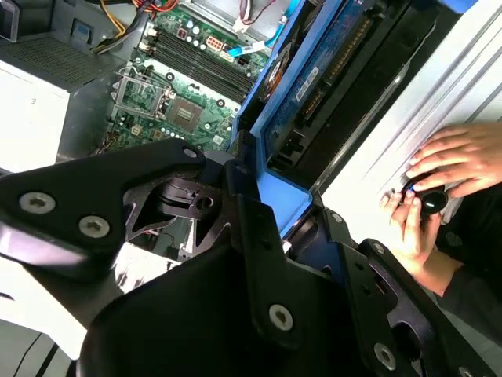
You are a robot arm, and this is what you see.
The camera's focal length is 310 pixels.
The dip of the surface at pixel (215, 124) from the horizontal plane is 1 degree.
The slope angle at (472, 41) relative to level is 0 degrees.
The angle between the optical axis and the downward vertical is 32 degrees.
